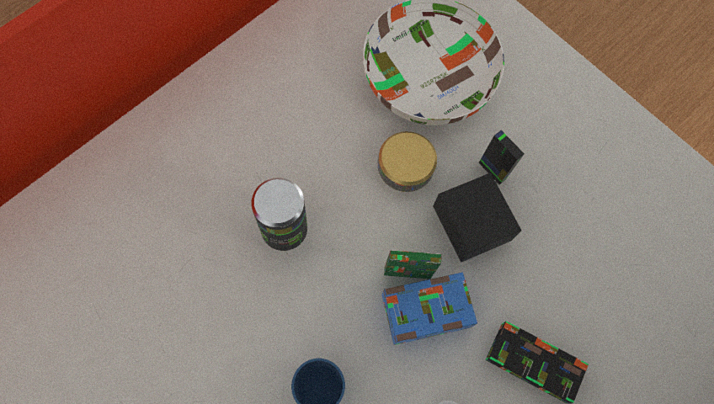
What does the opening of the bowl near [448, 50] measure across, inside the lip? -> around 8.2 in
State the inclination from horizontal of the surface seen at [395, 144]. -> around 0 deg
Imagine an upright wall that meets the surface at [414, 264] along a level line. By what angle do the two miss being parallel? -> around 1 deg
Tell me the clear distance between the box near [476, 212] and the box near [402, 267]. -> around 1.8 in
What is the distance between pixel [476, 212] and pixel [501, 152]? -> around 3.5 in
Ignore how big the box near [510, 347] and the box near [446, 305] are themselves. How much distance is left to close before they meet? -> around 1.4 in
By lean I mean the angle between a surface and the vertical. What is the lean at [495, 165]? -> around 0 deg
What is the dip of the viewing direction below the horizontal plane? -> around 71 deg
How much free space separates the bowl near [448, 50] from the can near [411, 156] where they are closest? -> around 0.6 in
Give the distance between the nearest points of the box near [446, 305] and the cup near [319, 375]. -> around 3.2 in
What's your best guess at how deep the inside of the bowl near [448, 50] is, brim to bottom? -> around 2.1 in
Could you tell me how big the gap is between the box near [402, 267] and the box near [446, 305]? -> around 0.3 in
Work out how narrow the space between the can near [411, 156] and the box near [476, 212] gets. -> around 1.2 in
